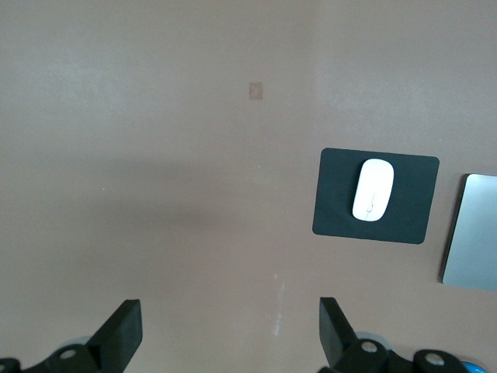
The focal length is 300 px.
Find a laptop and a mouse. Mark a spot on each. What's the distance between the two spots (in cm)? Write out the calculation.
Laptop: pixel (474, 233), depth ≈ 53.9 cm
Mouse: pixel (373, 189), depth ≈ 53.0 cm
Gap across the image ≈ 20.3 cm
Depth gap = 53.9 − 53.0 = 0.9 cm
Straight-line distance = √(gap across the image² + depth gap²) = √(20.3² + 0.9²) = 20.3 cm
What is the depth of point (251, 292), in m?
0.600
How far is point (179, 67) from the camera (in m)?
0.530
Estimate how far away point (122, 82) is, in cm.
54.3
